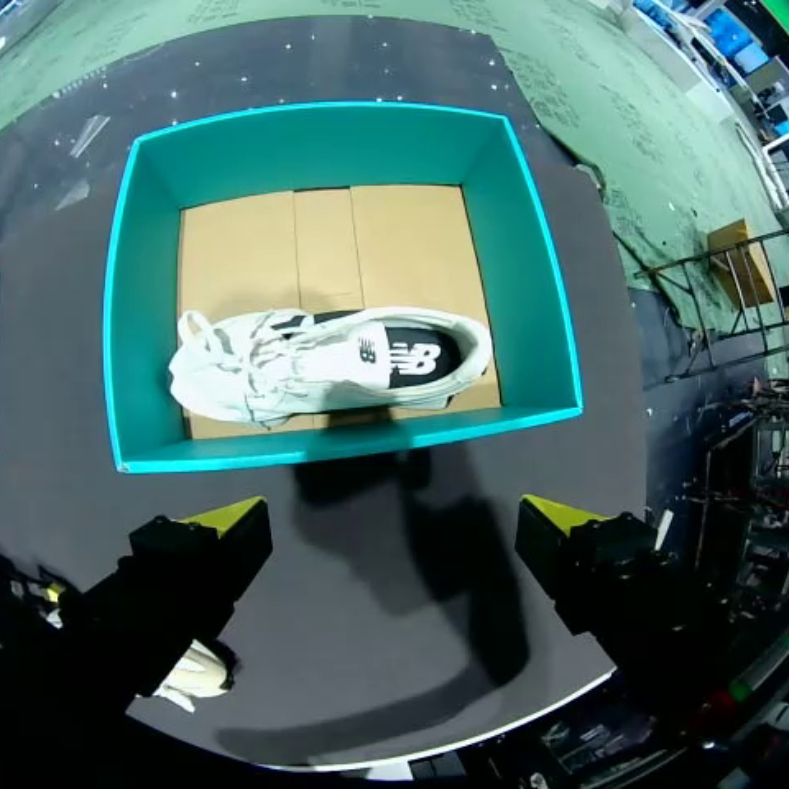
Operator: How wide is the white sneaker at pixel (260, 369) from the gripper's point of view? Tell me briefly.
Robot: The breadth of the white sneaker at pixel (260, 369) is about 7.5 cm.
